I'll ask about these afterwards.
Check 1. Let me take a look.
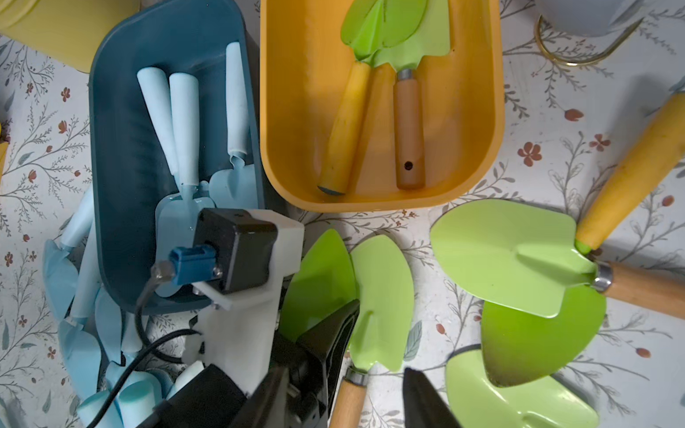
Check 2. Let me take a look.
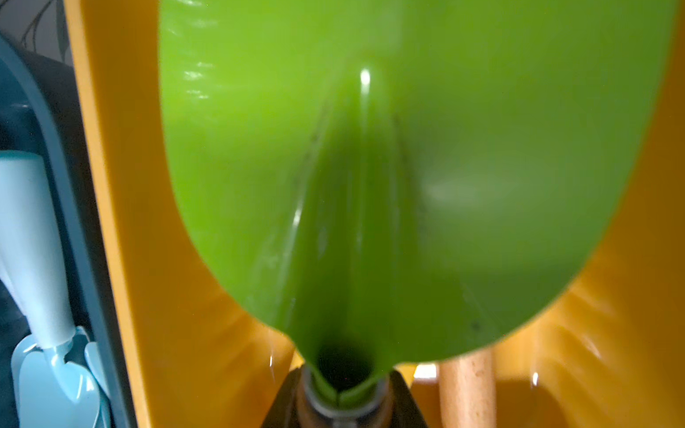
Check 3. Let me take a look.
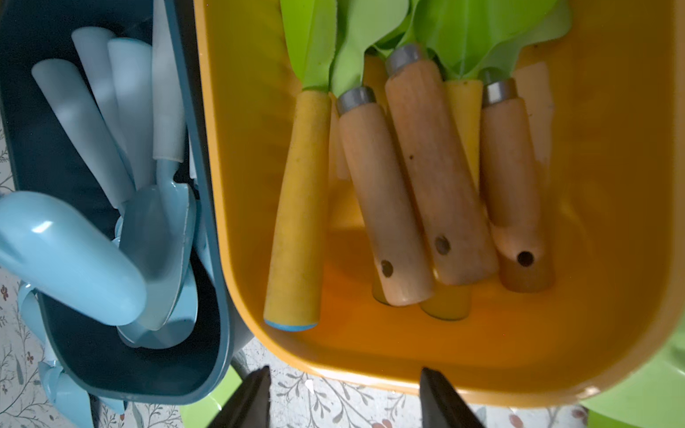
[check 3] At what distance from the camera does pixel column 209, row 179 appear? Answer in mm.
141 mm
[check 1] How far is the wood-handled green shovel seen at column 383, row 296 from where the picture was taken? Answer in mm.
245 mm
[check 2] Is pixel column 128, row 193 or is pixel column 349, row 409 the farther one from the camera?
pixel column 128, row 193
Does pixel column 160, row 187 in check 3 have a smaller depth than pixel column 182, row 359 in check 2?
no
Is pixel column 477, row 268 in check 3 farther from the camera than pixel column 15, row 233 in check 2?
no
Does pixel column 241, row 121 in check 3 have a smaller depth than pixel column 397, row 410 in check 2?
no
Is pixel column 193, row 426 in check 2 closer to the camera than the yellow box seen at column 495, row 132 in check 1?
yes
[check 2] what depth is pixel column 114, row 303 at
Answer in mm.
98 mm
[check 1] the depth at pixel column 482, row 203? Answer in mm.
234 mm
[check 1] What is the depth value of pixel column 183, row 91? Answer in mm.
293 mm
